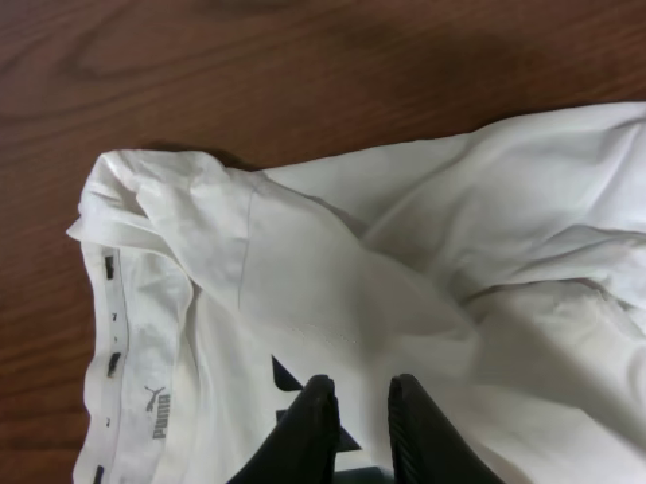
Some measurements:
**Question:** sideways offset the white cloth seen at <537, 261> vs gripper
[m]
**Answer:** right 0.080 m

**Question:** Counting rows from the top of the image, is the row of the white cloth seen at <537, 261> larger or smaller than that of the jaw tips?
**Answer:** smaller

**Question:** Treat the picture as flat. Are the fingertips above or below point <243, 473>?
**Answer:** above

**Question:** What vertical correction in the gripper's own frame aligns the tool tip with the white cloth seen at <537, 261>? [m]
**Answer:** down 0.023 m

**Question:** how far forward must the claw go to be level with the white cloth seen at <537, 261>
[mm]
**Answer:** approximately 105 mm

